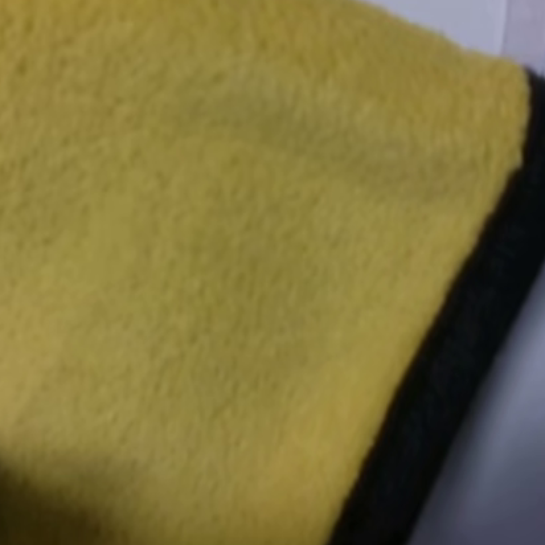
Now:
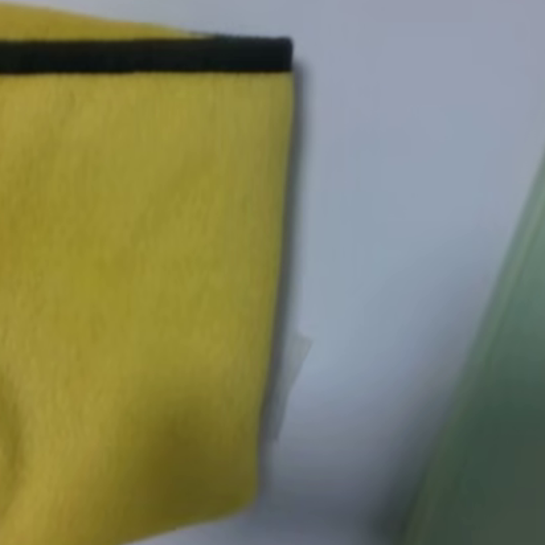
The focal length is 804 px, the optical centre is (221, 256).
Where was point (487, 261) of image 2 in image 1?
out of view
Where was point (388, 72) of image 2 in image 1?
out of view
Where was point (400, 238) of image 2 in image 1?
out of view
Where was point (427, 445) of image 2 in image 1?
out of view
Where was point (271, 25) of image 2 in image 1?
out of view
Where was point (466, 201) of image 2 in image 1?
out of view
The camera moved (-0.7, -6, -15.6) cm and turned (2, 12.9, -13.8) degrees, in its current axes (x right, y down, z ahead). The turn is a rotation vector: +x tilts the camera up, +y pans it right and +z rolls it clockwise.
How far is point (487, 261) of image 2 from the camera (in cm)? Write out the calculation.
Match in image 1: out of view, so can't triangulate
Depth by eye ≈ 27.6 cm
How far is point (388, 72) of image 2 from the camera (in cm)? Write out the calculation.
Match in image 1: out of view, so can't triangulate
Depth by eye ≈ 25.7 cm
